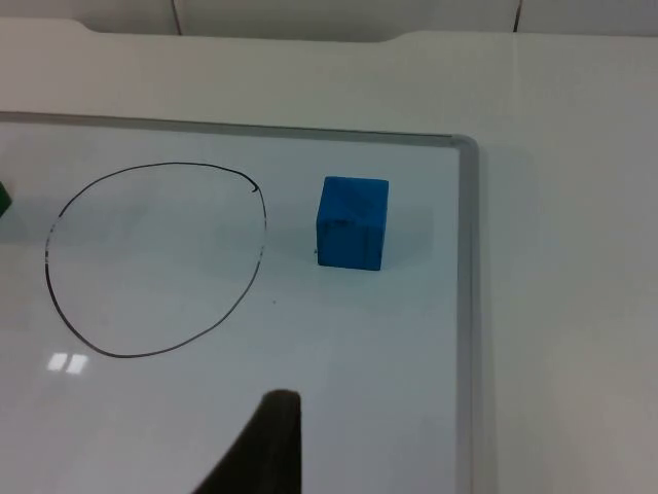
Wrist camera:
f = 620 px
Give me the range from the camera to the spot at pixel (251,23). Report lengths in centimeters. The depth is 75.0 cm.
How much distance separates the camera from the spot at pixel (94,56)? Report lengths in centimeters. The depth is 70.5 cm.
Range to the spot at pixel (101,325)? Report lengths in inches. It's about 17.9 in away.
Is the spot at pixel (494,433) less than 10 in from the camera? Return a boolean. false
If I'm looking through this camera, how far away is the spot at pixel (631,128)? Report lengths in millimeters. Looks like 584 mm.
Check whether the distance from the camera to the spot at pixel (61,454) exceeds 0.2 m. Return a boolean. true
